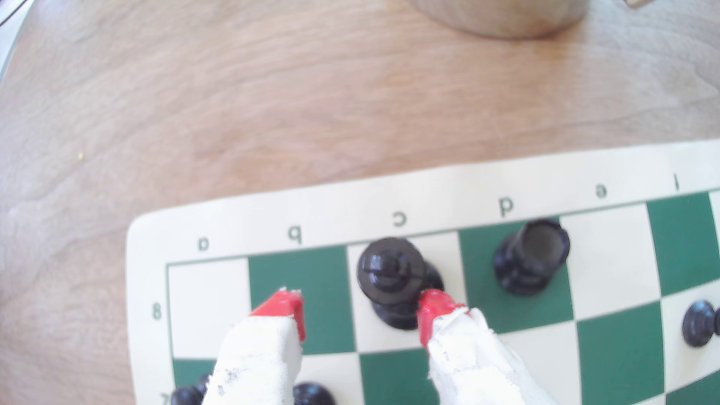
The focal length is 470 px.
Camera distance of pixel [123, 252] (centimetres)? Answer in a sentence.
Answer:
Pixel [123, 252] has a depth from the camera of 17.5 centimetres.
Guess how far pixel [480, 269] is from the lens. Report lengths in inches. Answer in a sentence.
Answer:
The distance from the camera to pixel [480, 269] is 6.0 inches.
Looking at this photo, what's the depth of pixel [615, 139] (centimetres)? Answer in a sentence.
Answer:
From where the picture was taken, pixel [615, 139] is about 15.7 centimetres away.
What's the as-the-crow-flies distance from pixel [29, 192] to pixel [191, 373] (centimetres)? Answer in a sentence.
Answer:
From pixel [29, 192] to pixel [191, 373] it is 16.1 centimetres.
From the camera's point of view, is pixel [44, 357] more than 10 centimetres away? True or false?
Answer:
true
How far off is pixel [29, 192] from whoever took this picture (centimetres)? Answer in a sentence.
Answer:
Relative to the camera, pixel [29, 192] sits at a depth of 19.6 centimetres.
